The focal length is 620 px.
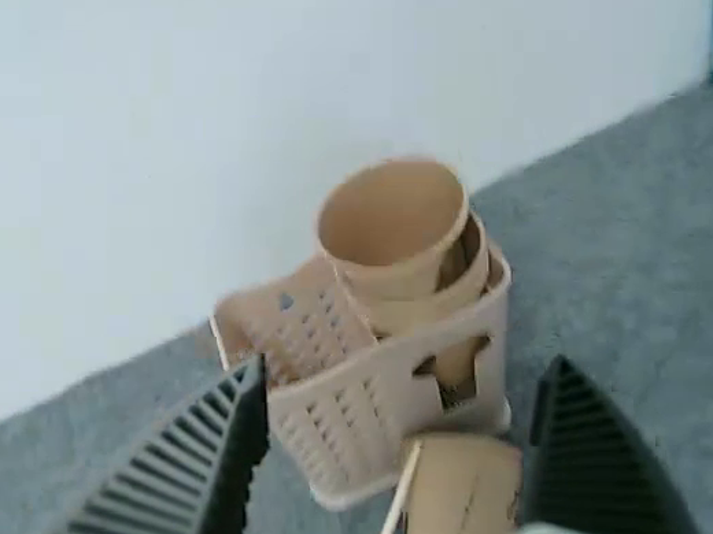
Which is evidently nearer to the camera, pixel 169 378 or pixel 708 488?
pixel 708 488

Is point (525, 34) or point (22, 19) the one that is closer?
point (22, 19)

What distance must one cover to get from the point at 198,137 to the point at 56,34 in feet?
0.398

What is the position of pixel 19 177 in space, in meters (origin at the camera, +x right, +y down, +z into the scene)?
(-0.239, -0.064, 0.430)

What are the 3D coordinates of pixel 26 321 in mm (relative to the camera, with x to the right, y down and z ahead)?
(-281, 46, 517)

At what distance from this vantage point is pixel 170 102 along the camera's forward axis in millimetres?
425

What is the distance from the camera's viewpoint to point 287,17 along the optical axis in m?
0.404

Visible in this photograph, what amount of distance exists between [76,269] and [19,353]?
0.098 meters

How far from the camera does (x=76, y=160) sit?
43.6 centimetres

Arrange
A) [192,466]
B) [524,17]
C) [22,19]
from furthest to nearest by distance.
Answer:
[524,17] → [22,19] → [192,466]

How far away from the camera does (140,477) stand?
0.089 meters

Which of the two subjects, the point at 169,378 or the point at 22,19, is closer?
the point at 22,19

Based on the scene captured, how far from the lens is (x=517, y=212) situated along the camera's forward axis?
0.453m

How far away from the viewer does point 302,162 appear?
1.656 ft

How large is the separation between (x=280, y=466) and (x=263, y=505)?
2.5cm

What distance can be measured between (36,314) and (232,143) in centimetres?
22.8

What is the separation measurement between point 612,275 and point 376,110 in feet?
0.693

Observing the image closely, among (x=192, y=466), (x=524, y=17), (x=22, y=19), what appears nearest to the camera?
(x=192, y=466)

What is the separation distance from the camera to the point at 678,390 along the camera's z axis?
38.4 centimetres

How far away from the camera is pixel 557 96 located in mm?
533

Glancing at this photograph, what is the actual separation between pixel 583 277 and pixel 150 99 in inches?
12.35

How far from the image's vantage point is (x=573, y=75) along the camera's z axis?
1.725 ft

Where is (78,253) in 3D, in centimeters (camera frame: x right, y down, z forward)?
(-22.6, -1.1, 49.6)
